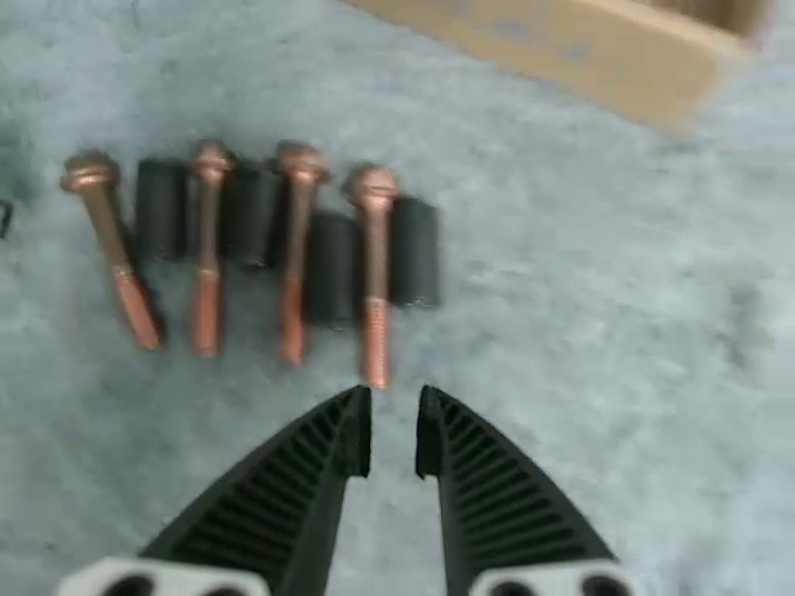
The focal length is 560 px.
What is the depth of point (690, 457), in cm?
18.6
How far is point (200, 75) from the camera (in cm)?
21.9
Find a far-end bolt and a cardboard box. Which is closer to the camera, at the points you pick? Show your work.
Far-end bolt: at (214, 162), depth: about 19.8 cm
Cardboard box: at (647, 58), depth: about 17.1 cm
Compare the depths: 17.1 < 19.8
Closer: cardboard box
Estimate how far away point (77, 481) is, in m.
0.201
